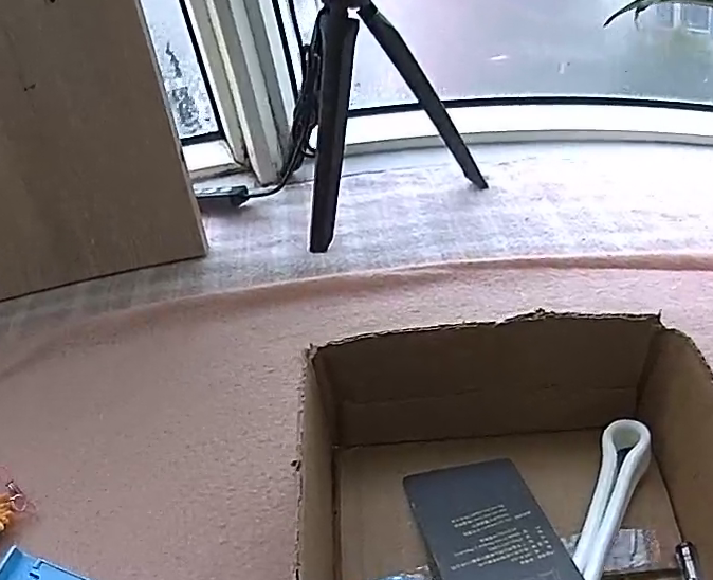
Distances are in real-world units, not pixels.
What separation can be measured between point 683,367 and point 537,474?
0.083 meters

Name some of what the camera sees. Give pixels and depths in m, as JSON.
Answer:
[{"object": "black tripod", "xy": [337, 103], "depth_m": 0.414}]

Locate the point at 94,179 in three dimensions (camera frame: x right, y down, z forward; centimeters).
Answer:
(-17.2, -8.3, 42.1)

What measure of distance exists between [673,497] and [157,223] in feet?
1.178

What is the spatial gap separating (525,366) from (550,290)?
12.0 cm

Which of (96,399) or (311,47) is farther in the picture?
(311,47)

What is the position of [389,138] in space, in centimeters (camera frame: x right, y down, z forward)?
(3.2, -13.2, 55.4)

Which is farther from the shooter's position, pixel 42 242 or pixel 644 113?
pixel 644 113

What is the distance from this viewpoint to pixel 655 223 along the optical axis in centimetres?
45.6

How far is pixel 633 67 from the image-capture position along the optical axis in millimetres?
557

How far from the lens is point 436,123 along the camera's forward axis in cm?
46.6

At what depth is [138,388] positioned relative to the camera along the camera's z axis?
35.2 cm

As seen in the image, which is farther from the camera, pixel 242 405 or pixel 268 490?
pixel 242 405

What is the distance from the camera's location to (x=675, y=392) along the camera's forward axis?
0.266 m

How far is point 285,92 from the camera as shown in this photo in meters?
0.518

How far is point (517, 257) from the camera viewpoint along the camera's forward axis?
16.18 inches

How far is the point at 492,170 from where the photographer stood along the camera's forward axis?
0.522 metres

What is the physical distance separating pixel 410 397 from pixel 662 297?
0.200m
